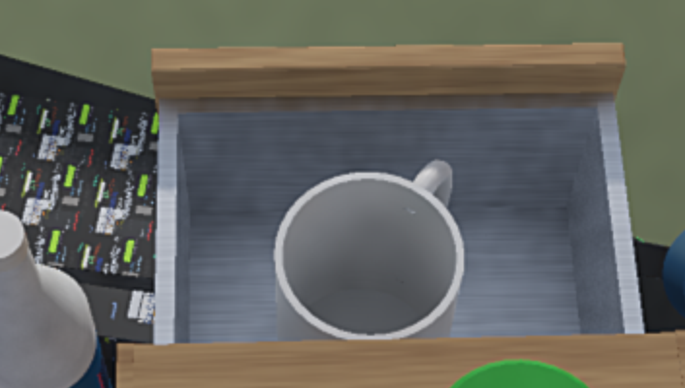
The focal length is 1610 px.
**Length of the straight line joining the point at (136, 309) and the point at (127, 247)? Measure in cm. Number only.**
5.6

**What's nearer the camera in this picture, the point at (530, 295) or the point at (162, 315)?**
point at (162, 315)

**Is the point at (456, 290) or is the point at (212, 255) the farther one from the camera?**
point at (212, 255)

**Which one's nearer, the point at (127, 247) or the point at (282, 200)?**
point at (282, 200)

